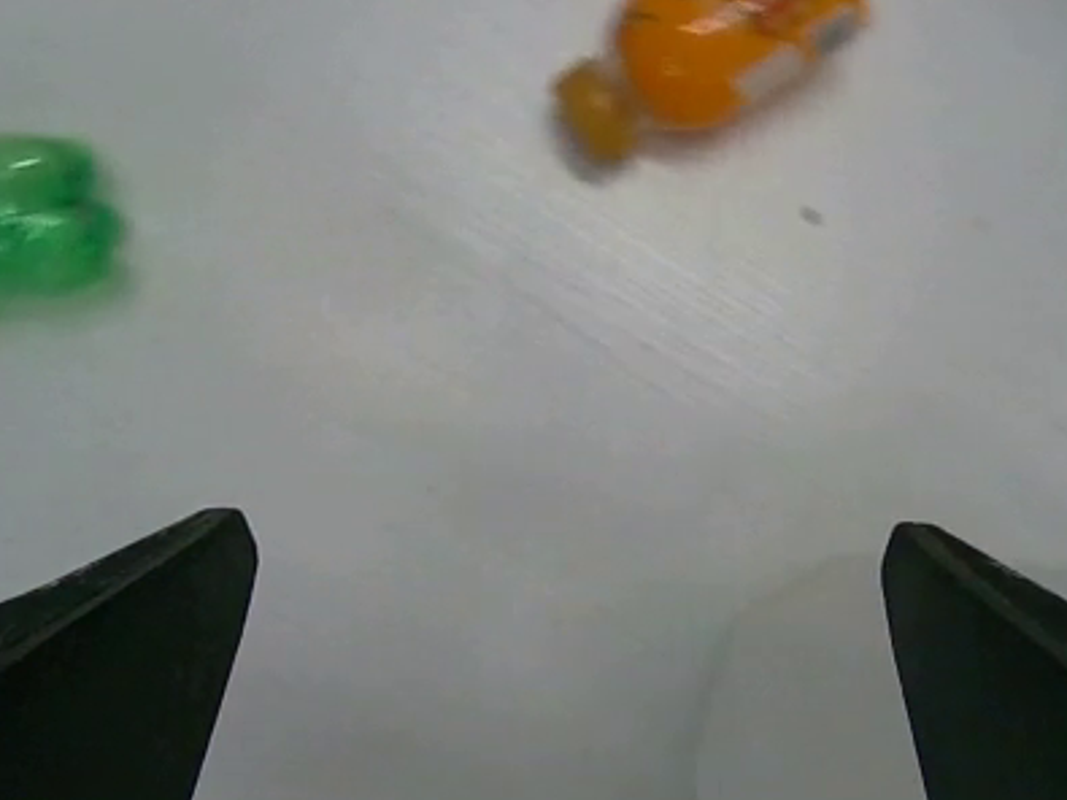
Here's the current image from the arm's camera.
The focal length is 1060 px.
When sorting by increasing size, is it an error if the yellow cap at <595, 104> comes earlier than the orange bottle at <752, 4>? Answer: no
Suppose the planner flips the frame vertically. Which side, right or left, holds the orange bottle at <752, 4>? Answer: right
After setting the jaws for the orange bottle at <752, 4> and then reaching for the yellow cap at <595, 104>, is the jaw gap too narrow or too wide? Answer: too wide
To slide the orange bottle at <752, 4> to the horizontal centre of the photo, which way should it move, right or left? Answer: left
